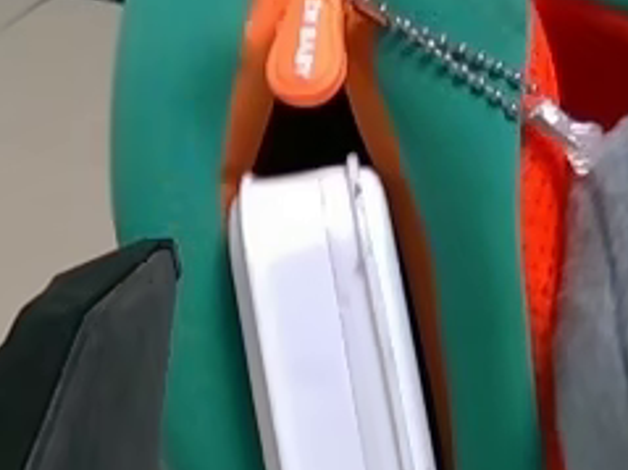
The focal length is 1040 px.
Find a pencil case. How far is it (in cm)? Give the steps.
Location: (342, 395)
Endpoints: (256, 415), (419, 388)
Size in the image = sqrt((419 - 256)^2 + (415 - 388)^2) = 165 px
Physical size ≈ 3.0 cm
Distance = focal length * physical size / size in the image = 1040 * 3.0 / 165 = 18.9 cm
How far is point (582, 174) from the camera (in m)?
0.187
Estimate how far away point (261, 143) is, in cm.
19.8
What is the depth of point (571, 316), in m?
0.182
